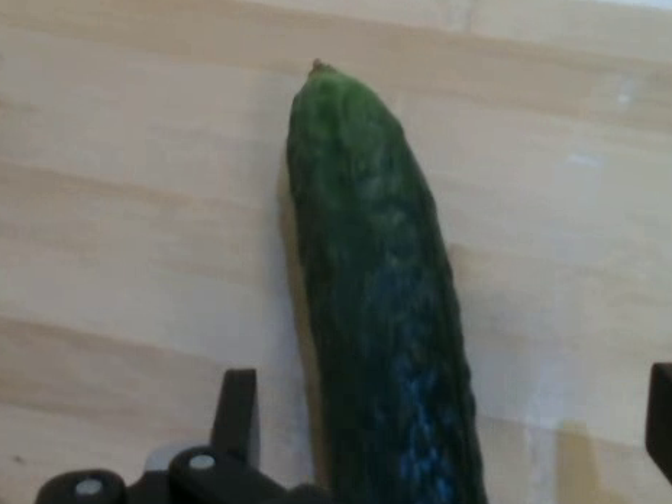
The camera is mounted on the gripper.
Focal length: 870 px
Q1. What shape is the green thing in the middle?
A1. long and rounded, tapering at the tip

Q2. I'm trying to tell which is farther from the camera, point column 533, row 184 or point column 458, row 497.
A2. point column 533, row 184

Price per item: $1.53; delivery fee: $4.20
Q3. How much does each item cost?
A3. Each item costs $1.53.

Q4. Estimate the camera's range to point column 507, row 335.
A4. roughly 25.5cm

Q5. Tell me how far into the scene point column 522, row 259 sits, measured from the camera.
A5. roughly 26.2cm

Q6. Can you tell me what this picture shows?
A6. A dark green cucumber lies on a pale wooden surface, with black gripper parts visible at the edges of the view.

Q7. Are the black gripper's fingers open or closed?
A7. open, spread apart

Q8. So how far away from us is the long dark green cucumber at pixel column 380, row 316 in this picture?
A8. roughly 21.4cm

